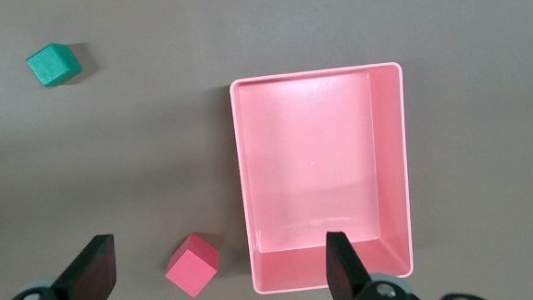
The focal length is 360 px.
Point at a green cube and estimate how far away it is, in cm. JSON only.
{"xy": [54, 65], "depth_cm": 53.6}
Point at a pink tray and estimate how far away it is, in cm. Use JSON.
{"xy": [321, 132], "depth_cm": 60.1}
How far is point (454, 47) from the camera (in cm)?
59.0
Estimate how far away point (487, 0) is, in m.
0.581
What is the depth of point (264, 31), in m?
0.583
